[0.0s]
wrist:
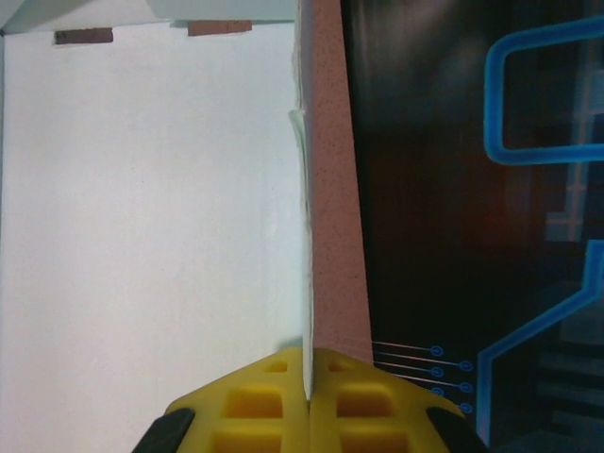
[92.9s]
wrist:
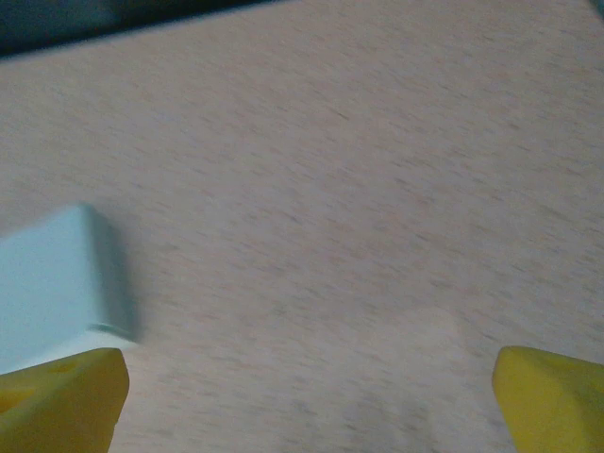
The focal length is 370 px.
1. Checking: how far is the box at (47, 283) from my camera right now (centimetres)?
24.2
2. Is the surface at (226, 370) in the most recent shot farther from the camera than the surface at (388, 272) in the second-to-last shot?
No.
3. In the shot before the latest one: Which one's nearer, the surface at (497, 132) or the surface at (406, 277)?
surface at (497, 132)
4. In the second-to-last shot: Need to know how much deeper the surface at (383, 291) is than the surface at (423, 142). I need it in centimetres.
8.9
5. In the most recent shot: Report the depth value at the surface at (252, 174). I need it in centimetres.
30.7
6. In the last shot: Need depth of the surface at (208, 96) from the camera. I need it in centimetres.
35.6
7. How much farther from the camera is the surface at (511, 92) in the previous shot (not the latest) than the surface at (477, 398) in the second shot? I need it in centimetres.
16.9
